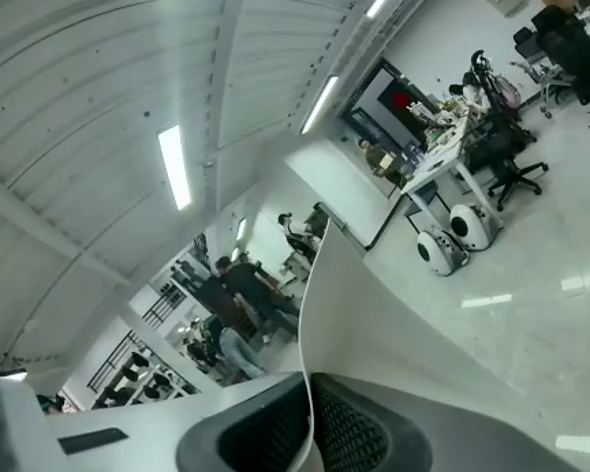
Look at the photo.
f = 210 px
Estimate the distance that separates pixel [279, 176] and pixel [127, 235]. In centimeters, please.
Roughly 292.4 cm

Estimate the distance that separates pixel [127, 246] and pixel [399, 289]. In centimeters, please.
Roughly 372.0 cm

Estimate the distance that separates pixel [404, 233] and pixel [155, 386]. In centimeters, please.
Roughly 447.0 cm

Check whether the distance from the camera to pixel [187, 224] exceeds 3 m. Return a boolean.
True

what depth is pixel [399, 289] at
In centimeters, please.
Roughly 205.2 cm

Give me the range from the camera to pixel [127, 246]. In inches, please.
Roughly 105.0 in

